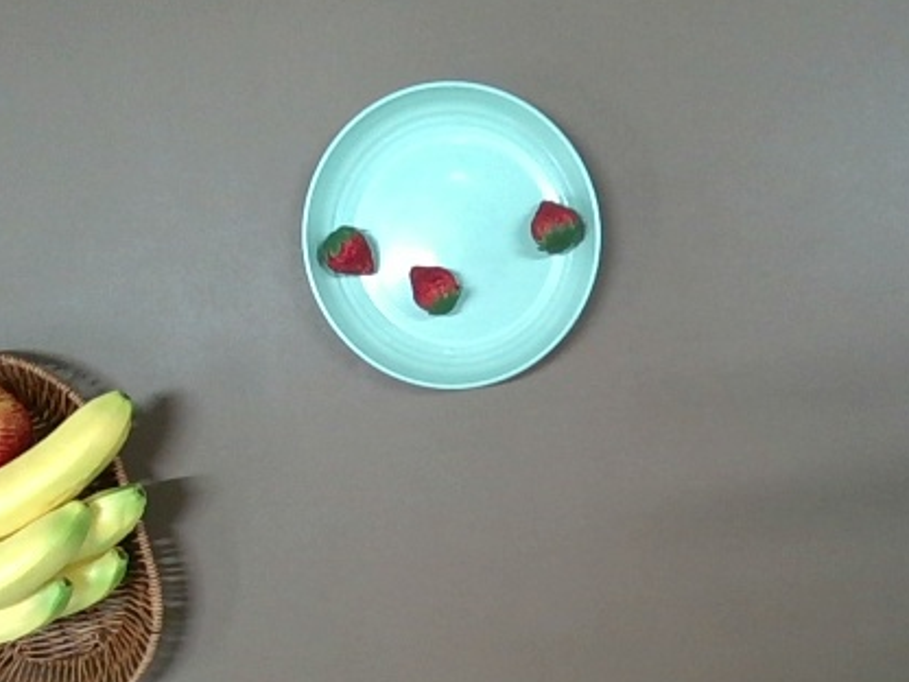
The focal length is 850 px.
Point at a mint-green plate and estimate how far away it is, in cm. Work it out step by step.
Position in the image: (442, 169)
Endpoints: (344, 127), (558, 342)
Size in the image = √((558 - 344)² + (342 - 127)²) = 303 px
Physical size ≈ 20.0 cm
Depth = focal length · physical size / size in the image = 850 · 20.0 / 303 = 56.1 cm
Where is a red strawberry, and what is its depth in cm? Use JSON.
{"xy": [438, 289], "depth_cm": 56.0}
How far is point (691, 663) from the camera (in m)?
0.631
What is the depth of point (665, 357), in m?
0.593
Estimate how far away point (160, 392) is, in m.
0.611
